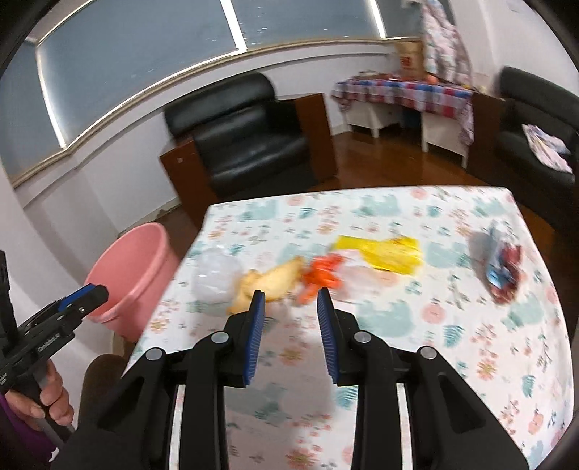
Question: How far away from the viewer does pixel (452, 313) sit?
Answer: 15.8 centimeters.

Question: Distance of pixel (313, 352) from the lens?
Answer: 17.7 centimeters.

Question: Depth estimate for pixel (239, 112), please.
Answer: 133.1 centimeters.

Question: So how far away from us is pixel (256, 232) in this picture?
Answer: 32.1 centimeters.

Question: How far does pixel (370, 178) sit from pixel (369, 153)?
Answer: 39.1 centimeters.

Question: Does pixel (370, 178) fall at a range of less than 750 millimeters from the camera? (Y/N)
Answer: N.

